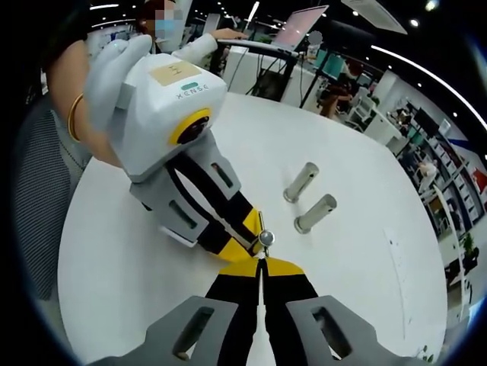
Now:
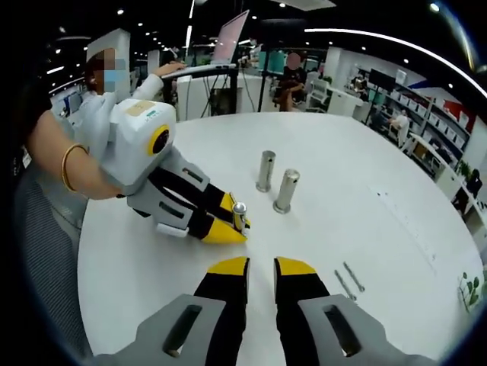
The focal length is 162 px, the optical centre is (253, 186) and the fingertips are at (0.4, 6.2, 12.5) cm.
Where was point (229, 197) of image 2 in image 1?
[257, 216]
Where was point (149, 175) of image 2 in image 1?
[167, 162]
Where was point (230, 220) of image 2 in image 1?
[249, 241]
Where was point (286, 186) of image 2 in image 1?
[318, 210]
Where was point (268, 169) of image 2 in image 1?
[305, 182]
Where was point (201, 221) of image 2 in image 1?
[215, 237]
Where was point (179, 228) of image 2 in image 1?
[186, 239]
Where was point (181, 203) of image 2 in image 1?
[197, 209]
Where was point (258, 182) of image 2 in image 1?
[287, 189]
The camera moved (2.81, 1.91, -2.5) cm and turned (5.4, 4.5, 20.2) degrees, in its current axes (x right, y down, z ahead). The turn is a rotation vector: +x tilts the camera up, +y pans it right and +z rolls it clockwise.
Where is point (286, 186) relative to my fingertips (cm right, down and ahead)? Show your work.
Same point in image 1: (318, 210)
Lens distortion: too large to triangulate
Depth: about 20.3 cm
Right of the camera = (x - centre x) * depth / focal length = (286 - 253) * 20.3 / 162 = 4.1 cm
Down from the camera = (y - centre y) * depth / focal length = (186 - 186) * 20.3 / 162 = 0.0 cm
Offset = (right, down, depth) - fingertips = (4.1, 0.0, 20.3) - (0.4, 6.2, 12.5) = (3.7, -6.2, 7.8) cm
Would closing now pinch that exact spot? no
